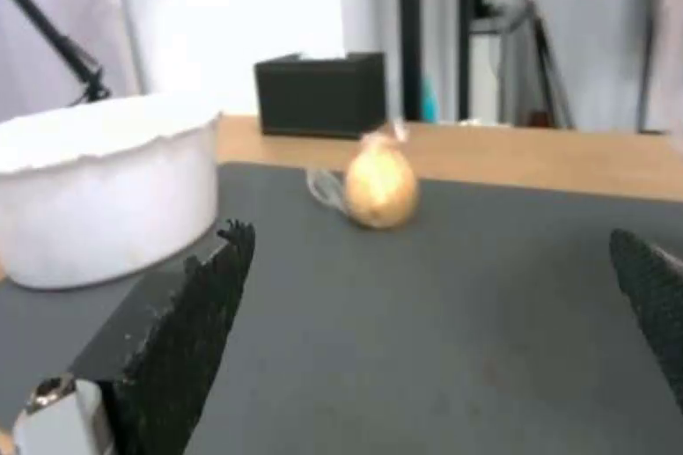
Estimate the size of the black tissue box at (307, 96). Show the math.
True size: about 22.2 cm
Endpoints: (258, 98), (384, 95)
Size in the image = sqrt((384 - 258)^2 + (98 - 95)^2) = 126 px
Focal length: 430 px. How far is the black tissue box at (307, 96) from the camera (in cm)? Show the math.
Depth = focal length * true size / size in the image = 430 * 22.2 / 126 = 75.8 cm
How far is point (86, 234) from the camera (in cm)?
35.5
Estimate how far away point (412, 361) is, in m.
0.29
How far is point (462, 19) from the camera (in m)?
1.37
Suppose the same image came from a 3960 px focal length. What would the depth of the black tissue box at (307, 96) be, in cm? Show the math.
Depth = focal length * true size / size in the image = 3960 * 22.2 / 126 = 697.7 cm
